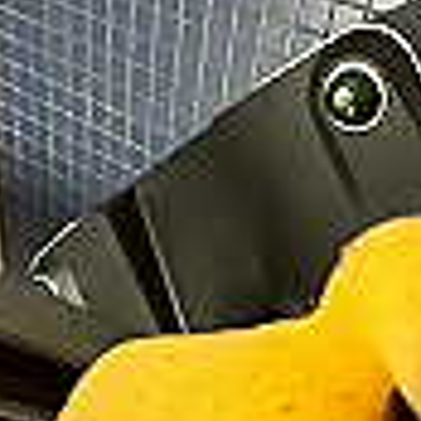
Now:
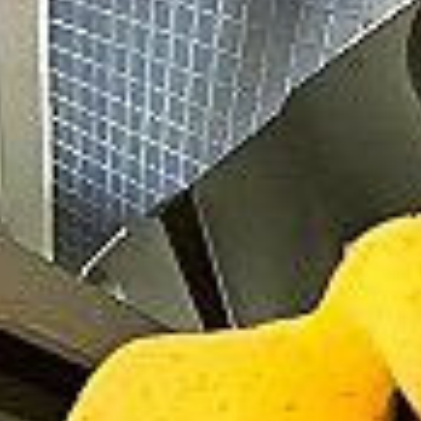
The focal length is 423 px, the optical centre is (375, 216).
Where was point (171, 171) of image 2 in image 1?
[118, 157]
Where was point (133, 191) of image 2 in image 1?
[75, 171]
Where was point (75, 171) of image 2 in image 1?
[16, 152]
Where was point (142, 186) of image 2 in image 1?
[84, 166]
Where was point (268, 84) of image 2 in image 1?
[208, 79]
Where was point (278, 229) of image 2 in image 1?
[213, 227]
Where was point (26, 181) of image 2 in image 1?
out of view
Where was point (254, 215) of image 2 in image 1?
[192, 214]
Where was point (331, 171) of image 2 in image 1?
[252, 186]
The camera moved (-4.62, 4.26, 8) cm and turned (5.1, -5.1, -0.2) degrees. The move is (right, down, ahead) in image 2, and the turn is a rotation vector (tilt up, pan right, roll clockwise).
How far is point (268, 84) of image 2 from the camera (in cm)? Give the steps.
In image 1: (208, 79)
Lens distortion: small
Without the rotation = (208, 79) rotated by (-5.1, 5.1, 0.2) degrees = (254, 122)
Shift in y = 122 - 84 = 38 px
Pixels from centre = 122 - 216 = -94 px
Depth = (focal length * move down - pixels from centre * move ahead) / shift = (423 * 4.26 - (-94) * 8) / 38 = (1801.98 - (-752)) / 38 = 2553.98 / 38 = 67.2 cm
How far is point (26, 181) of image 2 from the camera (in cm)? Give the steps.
In image 1: out of view, so can't triangulate
Estimated depth ~ 98.8 cm
